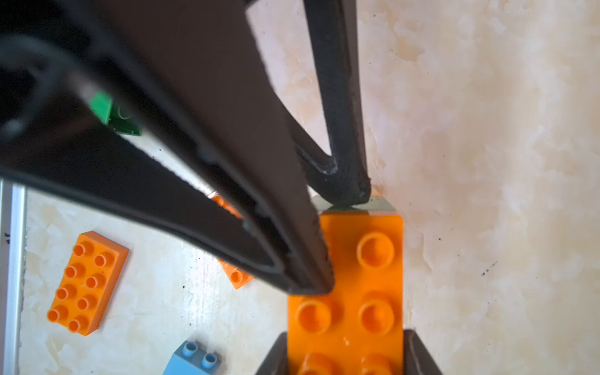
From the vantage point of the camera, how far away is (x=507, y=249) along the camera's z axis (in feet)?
0.651

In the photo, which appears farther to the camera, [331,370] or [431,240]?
[431,240]

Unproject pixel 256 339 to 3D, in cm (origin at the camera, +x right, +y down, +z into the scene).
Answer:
(-3.0, 10.7, 23.3)

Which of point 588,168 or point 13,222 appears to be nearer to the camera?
point 588,168

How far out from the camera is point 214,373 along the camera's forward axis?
227 mm

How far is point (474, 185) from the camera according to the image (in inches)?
7.84

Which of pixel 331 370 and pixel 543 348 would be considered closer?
pixel 331 370

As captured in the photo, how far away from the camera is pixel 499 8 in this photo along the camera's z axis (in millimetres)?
188

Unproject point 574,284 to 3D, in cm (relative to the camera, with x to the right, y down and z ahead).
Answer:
(20.4, 6.8, 19.2)

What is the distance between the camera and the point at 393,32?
0.663ft

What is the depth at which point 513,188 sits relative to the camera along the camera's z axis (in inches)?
7.67

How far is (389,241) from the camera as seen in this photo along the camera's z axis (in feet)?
0.252

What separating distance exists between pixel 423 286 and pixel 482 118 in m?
0.123

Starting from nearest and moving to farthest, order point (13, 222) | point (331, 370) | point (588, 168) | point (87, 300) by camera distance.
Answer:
point (331, 370) < point (588, 168) < point (87, 300) < point (13, 222)

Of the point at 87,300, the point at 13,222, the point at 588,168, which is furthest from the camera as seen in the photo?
the point at 13,222

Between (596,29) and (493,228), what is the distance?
0.495ft

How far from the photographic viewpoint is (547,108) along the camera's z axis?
7.36 inches

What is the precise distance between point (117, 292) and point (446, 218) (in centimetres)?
25.2

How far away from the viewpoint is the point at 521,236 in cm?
19.6

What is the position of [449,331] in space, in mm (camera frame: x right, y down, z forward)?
(113, 101, 209)

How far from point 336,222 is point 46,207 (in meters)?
0.262

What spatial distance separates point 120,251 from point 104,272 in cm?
1.7

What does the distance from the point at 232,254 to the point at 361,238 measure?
0.107 feet
